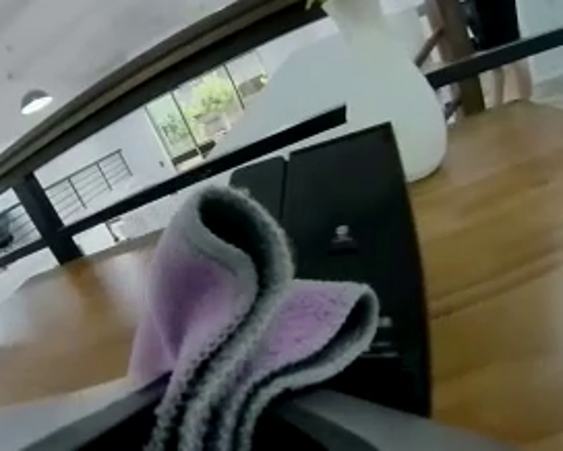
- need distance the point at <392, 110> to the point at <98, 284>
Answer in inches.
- The distance is about 19.6 inches.
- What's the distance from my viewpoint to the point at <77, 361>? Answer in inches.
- 11.5 inches from the camera.
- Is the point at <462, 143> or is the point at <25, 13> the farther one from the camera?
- The point at <25, 13> is more distant.
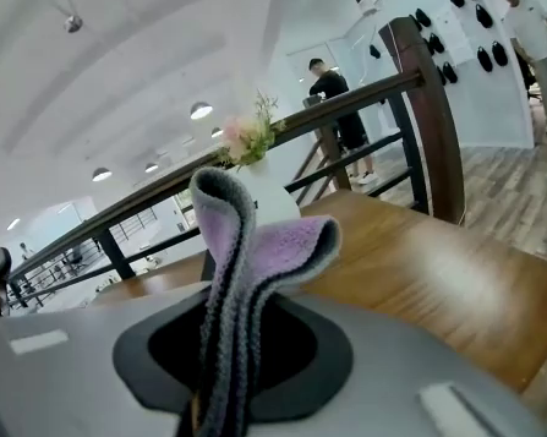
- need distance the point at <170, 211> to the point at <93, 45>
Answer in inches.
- The distance is about 219.3 inches.
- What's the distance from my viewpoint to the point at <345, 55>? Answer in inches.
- 120.7 inches from the camera.
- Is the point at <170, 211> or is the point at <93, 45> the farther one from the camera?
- The point at <170, 211> is more distant.
